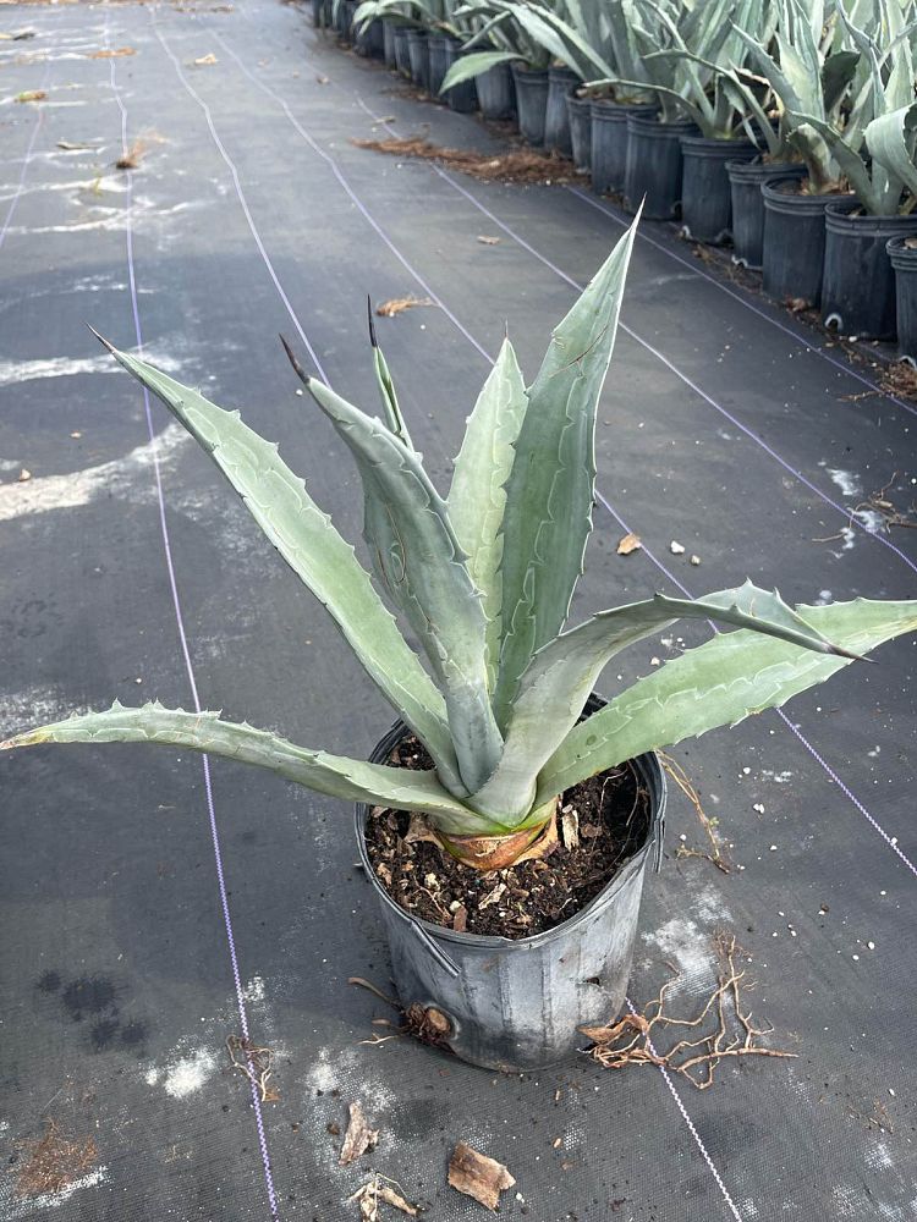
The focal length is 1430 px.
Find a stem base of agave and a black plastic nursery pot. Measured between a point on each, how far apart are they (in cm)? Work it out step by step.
Stem base of agave: pixel (505, 845), depth ≈ 117.5 cm
Black plastic nursery pot: pixel (528, 970), depth ≈ 113.4 cm
Gap across the image ≈ 9.5 cm
Depth gap = 117.5 - 113.4 = 4.1 cm
Total distance = √(gap across the image² + depth gap²) = √(9.5² + 4.1²) = 10.3 cm
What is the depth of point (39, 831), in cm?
149.3
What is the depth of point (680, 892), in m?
1.40
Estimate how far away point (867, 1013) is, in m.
1.28
